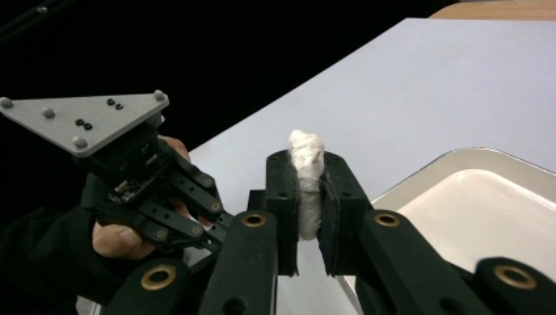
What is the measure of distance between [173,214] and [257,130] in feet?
0.960

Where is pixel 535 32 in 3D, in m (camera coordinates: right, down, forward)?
(0.297, -0.145, 0.326)

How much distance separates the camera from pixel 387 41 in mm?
496

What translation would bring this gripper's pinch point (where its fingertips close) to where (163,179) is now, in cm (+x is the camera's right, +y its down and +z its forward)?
(-8.6, 0.6, 8.0)

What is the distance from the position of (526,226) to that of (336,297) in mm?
133

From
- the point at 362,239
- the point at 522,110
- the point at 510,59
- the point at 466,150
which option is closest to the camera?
the point at 362,239

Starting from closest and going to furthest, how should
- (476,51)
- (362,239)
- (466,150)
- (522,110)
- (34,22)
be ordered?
(362,239)
(466,150)
(522,110)
(476,51)
(34,22)

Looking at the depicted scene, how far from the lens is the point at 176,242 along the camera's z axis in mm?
186

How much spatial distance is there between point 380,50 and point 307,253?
38.5 centimetres

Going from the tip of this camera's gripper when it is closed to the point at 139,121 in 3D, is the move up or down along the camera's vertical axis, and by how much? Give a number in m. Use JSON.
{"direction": "up", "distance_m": 0.029}

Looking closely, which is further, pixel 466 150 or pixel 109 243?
pixel 466 150

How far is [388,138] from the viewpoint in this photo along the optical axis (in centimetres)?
30.8

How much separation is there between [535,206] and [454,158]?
2.38 inches

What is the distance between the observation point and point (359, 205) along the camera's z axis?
7.6 cm

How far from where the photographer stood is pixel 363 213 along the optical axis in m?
0.076

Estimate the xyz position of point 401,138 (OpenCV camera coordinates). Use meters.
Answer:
(0.132, -0.021, 0.299)

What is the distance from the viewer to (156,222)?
0.604 ft

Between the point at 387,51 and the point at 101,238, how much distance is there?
465 millimetres

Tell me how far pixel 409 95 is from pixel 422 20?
23.4 centimetres

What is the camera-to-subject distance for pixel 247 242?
6.4 cm

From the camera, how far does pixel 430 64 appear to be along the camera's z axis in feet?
1.236

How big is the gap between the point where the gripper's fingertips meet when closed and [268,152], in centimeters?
29.0

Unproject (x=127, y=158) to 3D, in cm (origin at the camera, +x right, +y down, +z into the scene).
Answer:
(-8.6, 0.0, 16.4)

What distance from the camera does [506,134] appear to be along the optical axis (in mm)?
242

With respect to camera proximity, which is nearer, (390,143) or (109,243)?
(109,243)

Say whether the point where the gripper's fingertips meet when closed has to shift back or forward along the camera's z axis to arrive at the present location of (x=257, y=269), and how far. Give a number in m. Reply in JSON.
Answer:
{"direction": "back", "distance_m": 0.056}

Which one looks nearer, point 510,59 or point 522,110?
point 522,110
